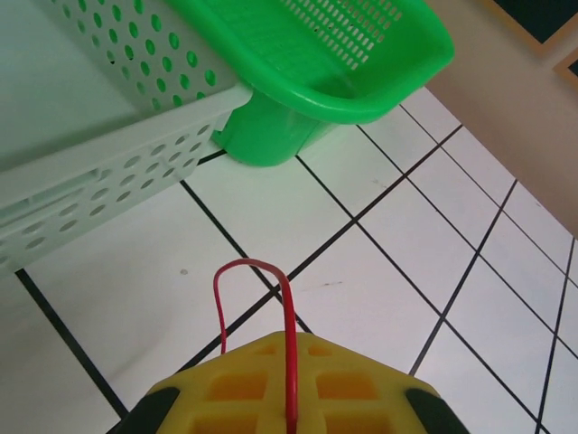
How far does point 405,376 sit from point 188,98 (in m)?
0.189

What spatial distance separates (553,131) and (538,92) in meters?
0.055

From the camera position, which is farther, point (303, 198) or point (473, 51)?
point (473, 51)

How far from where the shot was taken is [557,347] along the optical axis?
1.040 ft

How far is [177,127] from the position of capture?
0.473 feet

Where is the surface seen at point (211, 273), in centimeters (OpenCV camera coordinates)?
(-4.4, 3.2, 20.8)

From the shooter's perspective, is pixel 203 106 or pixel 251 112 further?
pixel 251 112

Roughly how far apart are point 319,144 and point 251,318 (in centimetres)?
17.2

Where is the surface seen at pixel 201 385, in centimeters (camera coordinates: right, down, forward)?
(-1.6, 3.1, 6.5)

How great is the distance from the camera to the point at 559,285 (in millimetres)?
374

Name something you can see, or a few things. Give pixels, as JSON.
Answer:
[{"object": "red cable", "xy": [289, 303]}]

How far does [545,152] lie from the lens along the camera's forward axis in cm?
47.9

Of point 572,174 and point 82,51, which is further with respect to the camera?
point 572,174

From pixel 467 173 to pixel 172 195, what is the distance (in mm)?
340

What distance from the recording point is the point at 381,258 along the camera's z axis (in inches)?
10.89

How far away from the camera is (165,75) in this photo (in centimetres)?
20.8

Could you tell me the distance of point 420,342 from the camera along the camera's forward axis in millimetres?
250

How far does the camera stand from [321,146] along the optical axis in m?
0.314
